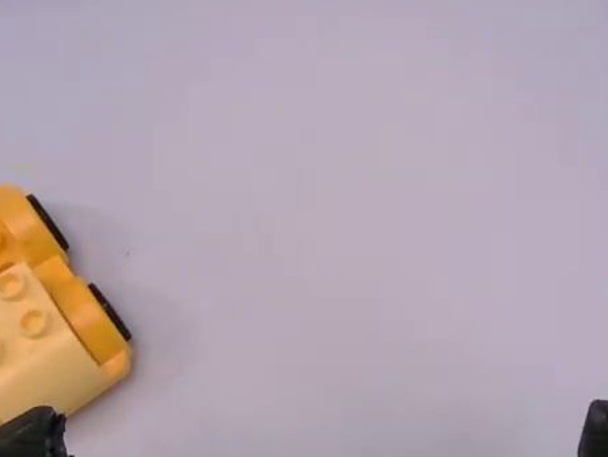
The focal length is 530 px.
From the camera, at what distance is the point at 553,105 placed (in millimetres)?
303

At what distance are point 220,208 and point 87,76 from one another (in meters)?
0.103

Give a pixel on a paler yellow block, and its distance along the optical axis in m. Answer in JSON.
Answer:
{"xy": [27, 342], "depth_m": 0.174}

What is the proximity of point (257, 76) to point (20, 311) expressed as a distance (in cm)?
16.9

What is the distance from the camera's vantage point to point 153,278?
0.229 meters

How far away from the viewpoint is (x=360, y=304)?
23.3 cm

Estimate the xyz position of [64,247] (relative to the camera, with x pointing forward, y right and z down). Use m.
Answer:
(0.215, -0.096, 0.008)

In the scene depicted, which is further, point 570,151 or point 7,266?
point 570,151

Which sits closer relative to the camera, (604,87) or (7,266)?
(7,266)

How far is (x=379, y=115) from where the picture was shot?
0.931 feet

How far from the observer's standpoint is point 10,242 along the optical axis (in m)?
0.205

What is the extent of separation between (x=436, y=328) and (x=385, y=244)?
0.148ft

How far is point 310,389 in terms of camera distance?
0.215 metres

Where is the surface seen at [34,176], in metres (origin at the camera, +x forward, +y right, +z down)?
(0.246, -0.123, -0.023)

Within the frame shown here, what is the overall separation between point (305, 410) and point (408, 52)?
20.9cm

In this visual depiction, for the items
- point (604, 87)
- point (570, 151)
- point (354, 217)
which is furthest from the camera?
point (604, 87)

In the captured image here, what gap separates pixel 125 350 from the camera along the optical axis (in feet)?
0.636

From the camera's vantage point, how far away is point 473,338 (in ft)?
0.761
